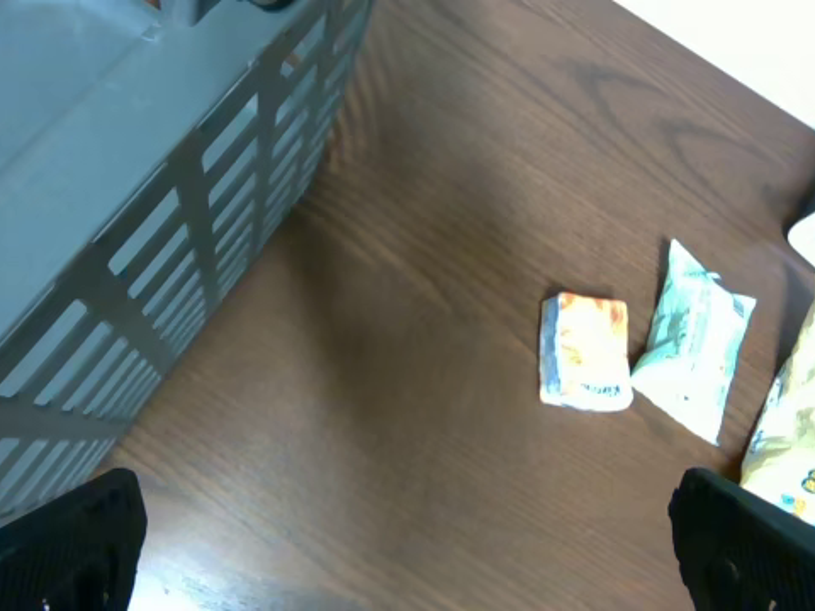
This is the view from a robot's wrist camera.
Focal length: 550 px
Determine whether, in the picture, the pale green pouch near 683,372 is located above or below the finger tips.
above
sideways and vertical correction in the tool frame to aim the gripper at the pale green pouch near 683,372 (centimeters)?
18.6 centimeters to the right, 12.7 centimeters down
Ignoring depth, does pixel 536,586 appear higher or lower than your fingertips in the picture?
lower
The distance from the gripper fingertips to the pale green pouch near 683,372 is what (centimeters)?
approx 32.7 centimeters
